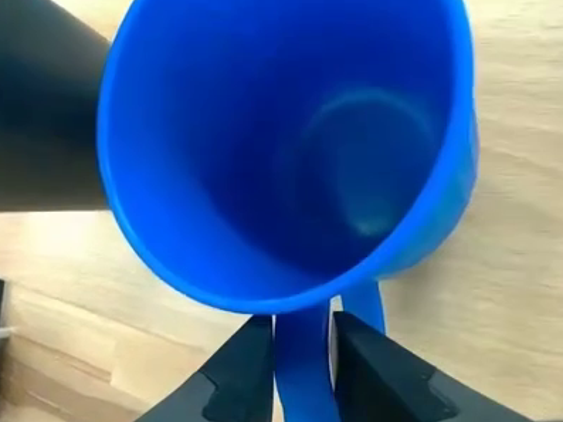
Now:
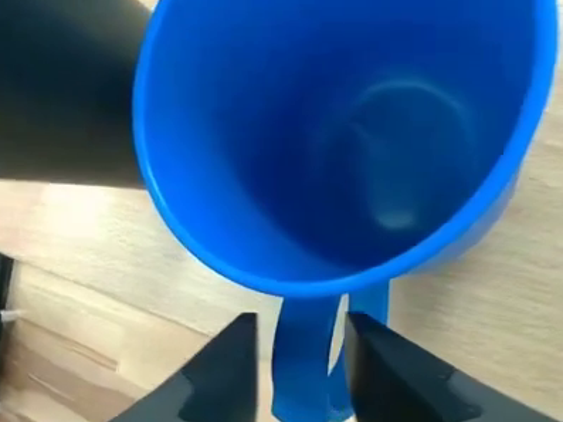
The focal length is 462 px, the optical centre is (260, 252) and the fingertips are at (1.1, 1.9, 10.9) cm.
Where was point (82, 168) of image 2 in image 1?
[55, 194]
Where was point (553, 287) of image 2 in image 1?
[507, 288]
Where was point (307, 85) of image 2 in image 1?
[264, 106]
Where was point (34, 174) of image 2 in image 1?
[10, 203]
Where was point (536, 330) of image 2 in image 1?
[493, 329]
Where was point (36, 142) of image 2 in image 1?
[7, 174]
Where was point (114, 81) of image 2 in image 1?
[79, 110]
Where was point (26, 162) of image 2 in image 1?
[2, 192]
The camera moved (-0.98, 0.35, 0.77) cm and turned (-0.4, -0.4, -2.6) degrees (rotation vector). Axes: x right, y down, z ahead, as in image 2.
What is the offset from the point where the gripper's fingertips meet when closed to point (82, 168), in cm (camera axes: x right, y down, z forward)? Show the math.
Same point in image 1: (55, 194)
Lens distortion: small
With the camera's turn undone = (55, 194) rotated by (0.4, 0.4, 2.6) degrees = (62, 182)
Disparity in x = 62 - 82 = -20 px
Pixels from centre = 62 - 260 = -198 px
Depth = (focal length * move right - pixels from centre * move ahead) / disparity = (462 * (-0.98) - (-198) * 0.77) / (-20) = (-452.76 - (-152.46)) / (-20) = -300.3 / (-20) = 15.0 cm
Right of the camera = (x - centre x) * depth / focal length = (82 - 260) * 15.0 / 462 = -5.8 cm
Down from the camera = (y - centre y) * depth / focal length = (168 - 252) * 15.0 / 462 = -2.7 cm
From the fingertips = (right, down, depth) - fingertips = (-5.8, -2.7, 15.0) - (1.1, 1.9, 10.9) = (-6.9, -4.6, 4.1) cm
Between the fingers? no
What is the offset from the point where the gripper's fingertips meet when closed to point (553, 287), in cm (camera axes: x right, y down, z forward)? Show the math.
Same point in image 1: (507, 288)
Lens distortion: small
With the camera's turn undone = (507, 288) rotated by (0.4, 0.4, 2.6) degrees = (509, 296)
Disparity in x = 509 - 553 = -44 px
Pixels from centre = 509 - 260 = 249 px
Depth = (focal length * move right - pixels from centre * move ahead) / disparity = (462 * (-0.98) - 249 * 0.77) / (-44) = (-452.76 - 191.73) / (-44) = -644.49 / (-44) = 14.6 cm
Right of the camera = (x - centre x) * depth / focal length = (553 - 260) * 14.6 / 462 = 9.3 cm
Down from the camera = (y - centre y) * depth / focal length = (287 - 252) * 14.6 / 462 = 1.1 cm
From the fingertips = (right, down, depth) - fingertips = (9.3, 1.1, 14.6) - (1.1, 1.9, 10.9) = (8.2, -0.8, 3.7) cm
Between the fingers? no
